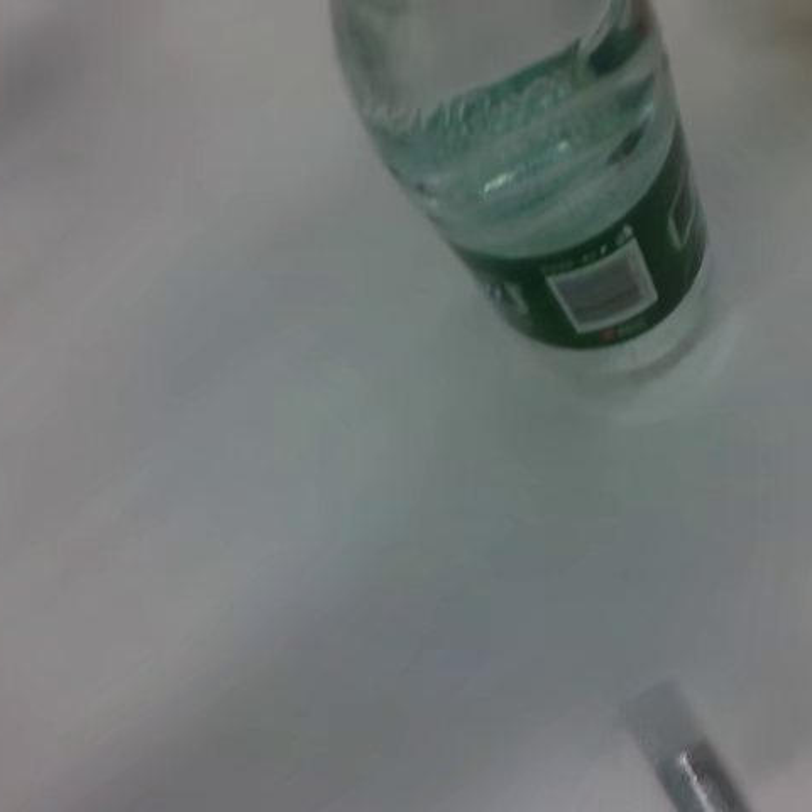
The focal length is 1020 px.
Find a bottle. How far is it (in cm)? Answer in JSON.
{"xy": [521, 117], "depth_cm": 17.9}
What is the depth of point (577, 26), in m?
0.175
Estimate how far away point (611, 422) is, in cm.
28.0
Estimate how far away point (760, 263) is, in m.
0.282
